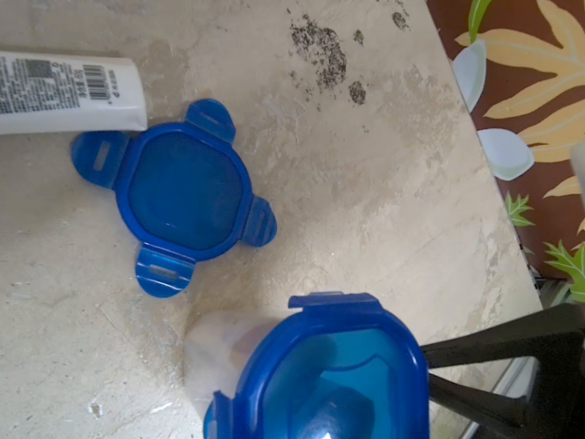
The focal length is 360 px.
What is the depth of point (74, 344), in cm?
20.7
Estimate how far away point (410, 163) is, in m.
0.35
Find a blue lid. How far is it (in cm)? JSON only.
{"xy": [176, 176], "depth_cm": 23.2}
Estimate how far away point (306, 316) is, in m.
0.12
